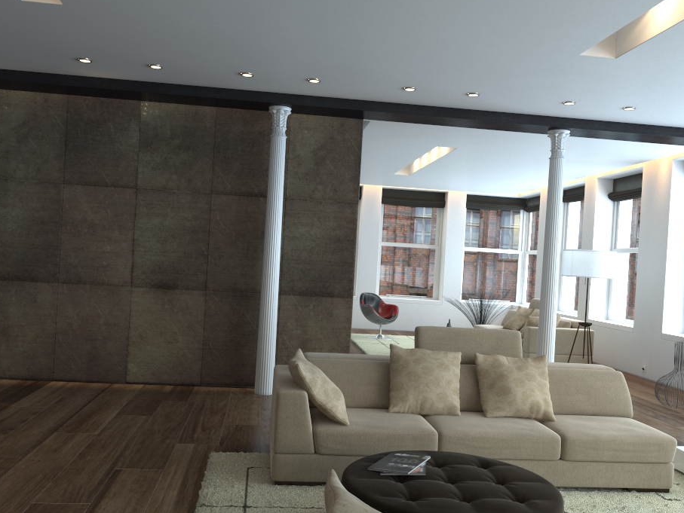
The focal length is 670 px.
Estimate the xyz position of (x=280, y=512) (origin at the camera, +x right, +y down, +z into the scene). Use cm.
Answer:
(-33, 137, 354)

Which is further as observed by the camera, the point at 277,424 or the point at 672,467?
the point at 672,467

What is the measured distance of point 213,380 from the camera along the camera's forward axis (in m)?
6.92

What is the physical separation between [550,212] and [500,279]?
7.75 metres

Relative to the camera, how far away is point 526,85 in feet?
19.1

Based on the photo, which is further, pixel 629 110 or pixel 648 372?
pixel 648 372

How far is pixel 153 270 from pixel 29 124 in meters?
1.89

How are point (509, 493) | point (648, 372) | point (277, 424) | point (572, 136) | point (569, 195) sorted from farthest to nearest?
point (569, 195)
point (648, 372)
point (572, 136)
point (277, 424)
point (509, 493)

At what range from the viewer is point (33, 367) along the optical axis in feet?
22.0

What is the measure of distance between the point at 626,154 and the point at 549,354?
3.34m

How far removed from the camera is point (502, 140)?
8317 millimetres

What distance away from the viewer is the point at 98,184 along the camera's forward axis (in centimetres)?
679

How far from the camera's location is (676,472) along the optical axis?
471cm

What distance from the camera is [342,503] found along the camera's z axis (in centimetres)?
177

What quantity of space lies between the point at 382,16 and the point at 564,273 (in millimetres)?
5824

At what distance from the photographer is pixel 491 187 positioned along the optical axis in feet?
42.6

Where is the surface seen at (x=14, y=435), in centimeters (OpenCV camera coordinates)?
(-235, 128, 477)

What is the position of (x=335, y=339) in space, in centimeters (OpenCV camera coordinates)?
(-6, 88, 707)

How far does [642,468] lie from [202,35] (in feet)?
14.0

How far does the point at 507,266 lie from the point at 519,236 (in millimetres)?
699

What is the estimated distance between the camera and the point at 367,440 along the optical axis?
4.00 m

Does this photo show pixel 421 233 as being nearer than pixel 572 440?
No

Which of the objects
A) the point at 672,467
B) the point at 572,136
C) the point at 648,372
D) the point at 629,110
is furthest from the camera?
the point at 648,372
